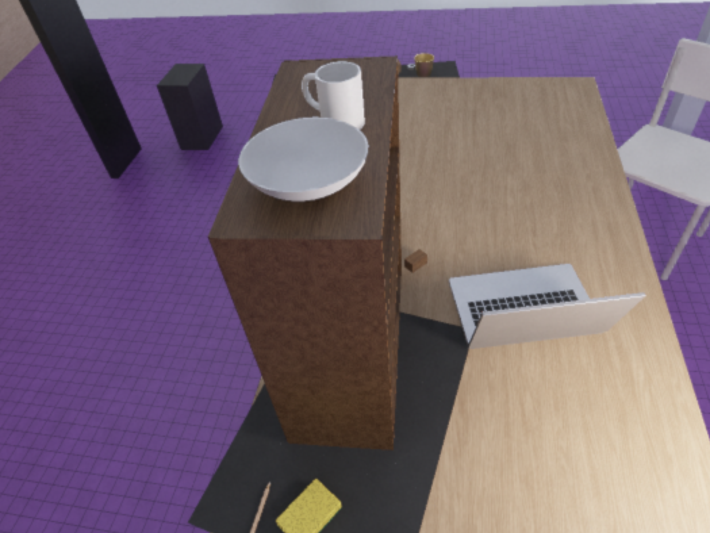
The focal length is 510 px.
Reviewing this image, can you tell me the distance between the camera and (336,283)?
0.688m

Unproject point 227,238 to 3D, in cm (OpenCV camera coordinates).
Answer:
(-16.1, -3.5, 64.6)

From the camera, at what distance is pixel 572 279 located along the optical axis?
1.305 meters

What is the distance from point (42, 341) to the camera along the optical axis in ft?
7.830

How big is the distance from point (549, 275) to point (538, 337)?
21.4 centimetres

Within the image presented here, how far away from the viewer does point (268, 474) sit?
40.56 inches

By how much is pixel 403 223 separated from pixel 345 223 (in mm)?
887

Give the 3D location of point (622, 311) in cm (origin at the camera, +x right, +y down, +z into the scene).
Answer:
(56.1, 9.5, 108.7)

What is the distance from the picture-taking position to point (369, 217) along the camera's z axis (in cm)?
65.3

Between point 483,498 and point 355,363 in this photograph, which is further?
point 483,498

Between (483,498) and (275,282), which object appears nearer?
(275,282)

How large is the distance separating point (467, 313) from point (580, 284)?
300mm

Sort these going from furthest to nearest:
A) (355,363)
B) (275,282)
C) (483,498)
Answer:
(483,498), (355,363), (275,282)

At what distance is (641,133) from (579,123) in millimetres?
778

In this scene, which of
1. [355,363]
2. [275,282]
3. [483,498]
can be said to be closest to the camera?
[275,282]

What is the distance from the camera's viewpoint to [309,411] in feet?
3.153

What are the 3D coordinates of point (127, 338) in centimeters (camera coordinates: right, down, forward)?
(-105.3, 33.5, 235.9)

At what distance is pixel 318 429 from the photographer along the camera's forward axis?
101.1 centimetres

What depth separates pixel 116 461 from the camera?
1.947 metres

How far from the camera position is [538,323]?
1096 mm

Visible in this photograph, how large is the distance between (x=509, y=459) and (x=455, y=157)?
1029 millimetres

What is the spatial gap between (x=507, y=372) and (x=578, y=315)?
19.6 cm
